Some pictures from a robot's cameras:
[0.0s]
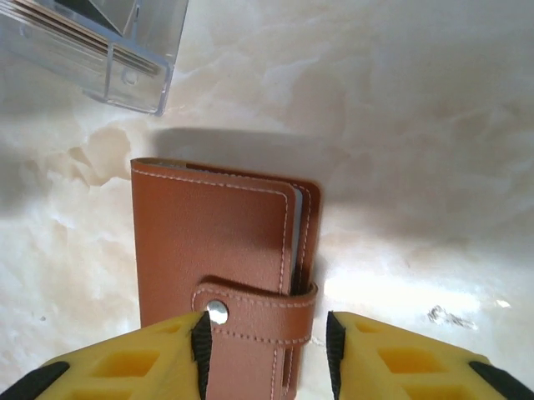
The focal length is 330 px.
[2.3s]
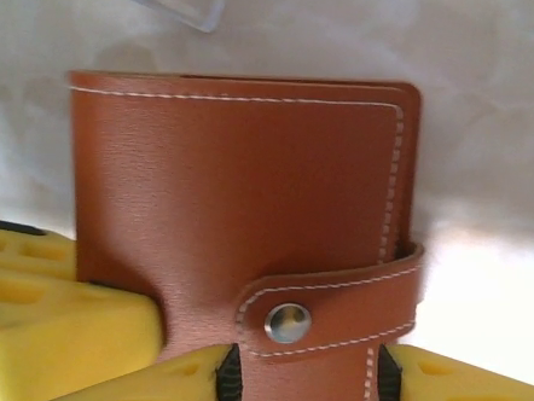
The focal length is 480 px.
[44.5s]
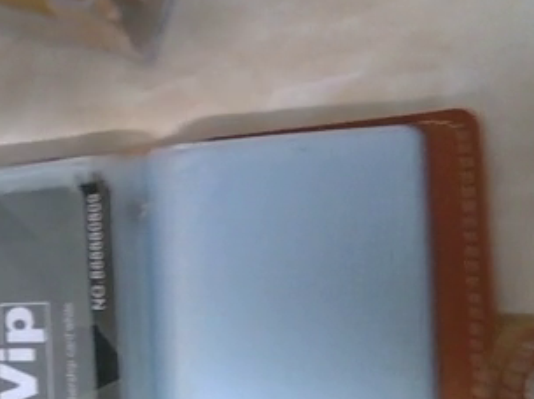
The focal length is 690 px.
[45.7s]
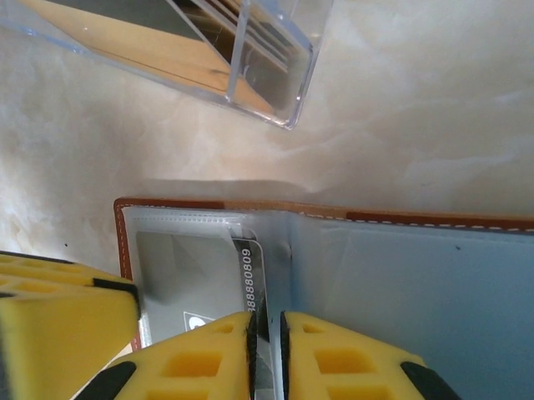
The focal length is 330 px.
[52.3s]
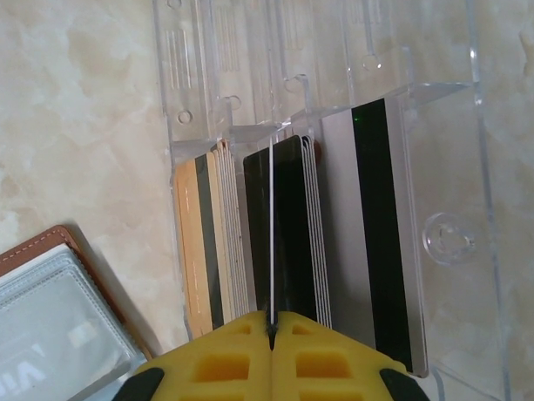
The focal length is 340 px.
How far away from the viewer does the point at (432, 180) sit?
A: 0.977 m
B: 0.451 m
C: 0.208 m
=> C: 0.208 m
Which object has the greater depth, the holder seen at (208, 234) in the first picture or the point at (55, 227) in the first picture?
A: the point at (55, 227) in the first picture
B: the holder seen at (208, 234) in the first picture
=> A: the point at (55, 227) in the first picture
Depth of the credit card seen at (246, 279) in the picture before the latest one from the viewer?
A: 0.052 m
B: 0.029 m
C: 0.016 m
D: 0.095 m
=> D: 0.095 m
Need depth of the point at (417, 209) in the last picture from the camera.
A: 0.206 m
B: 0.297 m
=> A: 0.206 m
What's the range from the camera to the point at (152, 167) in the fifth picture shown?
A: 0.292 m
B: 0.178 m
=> B: 0.178 m
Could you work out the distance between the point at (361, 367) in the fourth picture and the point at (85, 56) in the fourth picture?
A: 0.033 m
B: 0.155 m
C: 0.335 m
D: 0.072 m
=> B: 0.155 m
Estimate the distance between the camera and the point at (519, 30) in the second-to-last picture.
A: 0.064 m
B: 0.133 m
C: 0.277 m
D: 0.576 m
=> A: 0.064 m
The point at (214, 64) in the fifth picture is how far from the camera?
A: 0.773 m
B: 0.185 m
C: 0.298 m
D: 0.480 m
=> B: 0.185 m
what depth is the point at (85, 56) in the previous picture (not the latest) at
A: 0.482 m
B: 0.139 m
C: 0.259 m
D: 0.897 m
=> B: 0.139 m
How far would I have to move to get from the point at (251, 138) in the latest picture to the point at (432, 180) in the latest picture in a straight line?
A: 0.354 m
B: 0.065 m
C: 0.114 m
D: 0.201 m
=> C: 0.114 m
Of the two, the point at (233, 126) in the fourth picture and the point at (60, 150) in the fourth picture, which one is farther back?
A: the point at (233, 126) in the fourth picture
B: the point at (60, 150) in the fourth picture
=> B: the point at (60, 150) in the fourth picture
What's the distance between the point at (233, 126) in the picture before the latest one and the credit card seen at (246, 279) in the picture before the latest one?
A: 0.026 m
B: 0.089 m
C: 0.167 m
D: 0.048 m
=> D: 0.048 m
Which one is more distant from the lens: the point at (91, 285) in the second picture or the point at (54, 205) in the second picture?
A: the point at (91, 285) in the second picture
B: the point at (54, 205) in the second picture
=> B: the point at (54, 205) in the second picture
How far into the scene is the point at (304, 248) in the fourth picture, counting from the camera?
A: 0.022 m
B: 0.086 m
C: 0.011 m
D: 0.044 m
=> B: 0.086 m
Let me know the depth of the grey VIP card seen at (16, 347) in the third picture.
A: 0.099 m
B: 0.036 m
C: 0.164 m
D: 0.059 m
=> C: 0.164 m
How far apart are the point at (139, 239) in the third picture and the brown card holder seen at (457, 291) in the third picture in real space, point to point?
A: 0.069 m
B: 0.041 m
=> A: 0.069 m
